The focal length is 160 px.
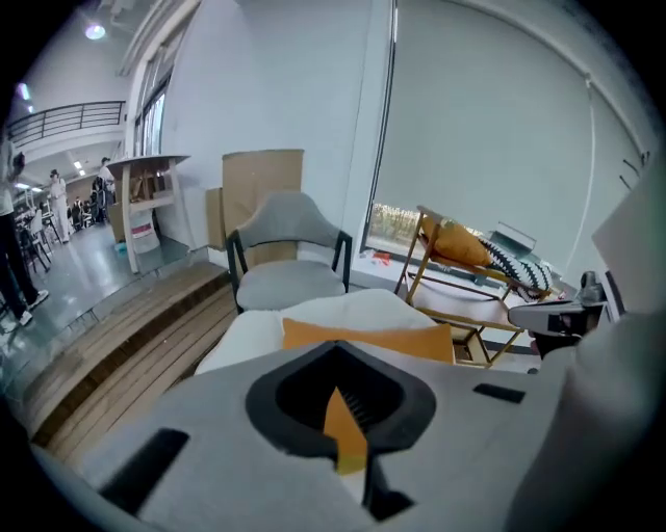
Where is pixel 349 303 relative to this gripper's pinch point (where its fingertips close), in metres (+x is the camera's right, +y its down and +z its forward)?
(0.051, 0.087, 0.446)

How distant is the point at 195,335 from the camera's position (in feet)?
2.144

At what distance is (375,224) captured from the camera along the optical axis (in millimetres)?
1043

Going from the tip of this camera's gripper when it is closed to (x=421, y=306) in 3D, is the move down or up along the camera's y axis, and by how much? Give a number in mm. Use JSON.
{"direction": "down", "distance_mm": 109}

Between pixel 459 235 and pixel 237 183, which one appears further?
pixel 237 183

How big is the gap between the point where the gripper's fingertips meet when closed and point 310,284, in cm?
54.1

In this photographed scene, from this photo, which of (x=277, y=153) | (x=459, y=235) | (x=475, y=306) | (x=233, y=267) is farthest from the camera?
(x=277, y=153)

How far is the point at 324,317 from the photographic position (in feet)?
1.714

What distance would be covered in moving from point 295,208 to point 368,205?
0.455 metres

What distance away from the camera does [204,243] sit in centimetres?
113.7

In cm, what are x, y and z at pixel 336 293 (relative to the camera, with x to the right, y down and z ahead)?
(1.5, 11.2, 61.1)

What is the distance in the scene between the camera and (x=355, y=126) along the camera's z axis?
23.39 inches

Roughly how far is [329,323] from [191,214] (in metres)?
1.326

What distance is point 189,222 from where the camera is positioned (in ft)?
3.164

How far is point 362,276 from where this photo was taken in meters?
0.900

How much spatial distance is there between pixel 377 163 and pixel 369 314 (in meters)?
0.820

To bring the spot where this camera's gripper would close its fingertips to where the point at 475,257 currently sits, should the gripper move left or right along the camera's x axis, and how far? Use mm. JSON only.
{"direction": "right", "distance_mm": 423}

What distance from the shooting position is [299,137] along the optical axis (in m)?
0.696

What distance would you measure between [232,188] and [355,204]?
0.836 metres

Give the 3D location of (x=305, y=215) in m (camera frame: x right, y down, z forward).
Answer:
(-0.146, -0.266, 0.811)

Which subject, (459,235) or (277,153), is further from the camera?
(277,153)

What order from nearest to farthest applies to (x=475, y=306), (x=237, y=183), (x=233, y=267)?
(x=233, y=267)
(x=475, y=306)
(x=237, y=183)

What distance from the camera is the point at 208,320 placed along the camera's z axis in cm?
76.3

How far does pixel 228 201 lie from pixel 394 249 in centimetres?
123.3

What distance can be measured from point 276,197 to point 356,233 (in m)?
0.460

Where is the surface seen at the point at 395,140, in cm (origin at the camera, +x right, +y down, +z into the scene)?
(35.7, -70.6, 71.5)

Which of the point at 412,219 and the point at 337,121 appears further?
the point at 412,219
